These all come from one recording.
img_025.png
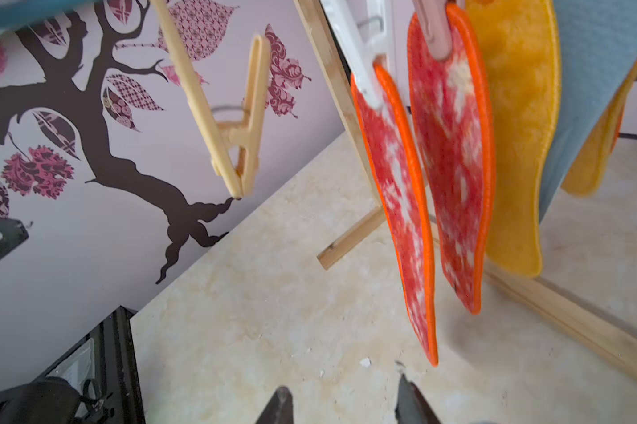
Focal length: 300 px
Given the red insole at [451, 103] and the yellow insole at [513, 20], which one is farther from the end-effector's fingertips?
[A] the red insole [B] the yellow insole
B
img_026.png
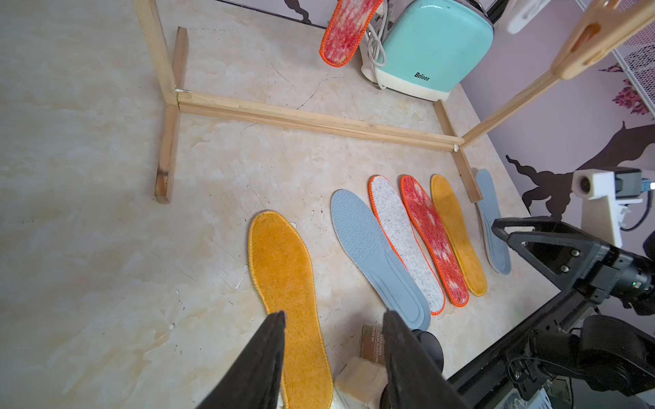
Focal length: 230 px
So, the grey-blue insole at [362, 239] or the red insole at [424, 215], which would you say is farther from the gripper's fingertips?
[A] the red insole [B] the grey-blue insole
A
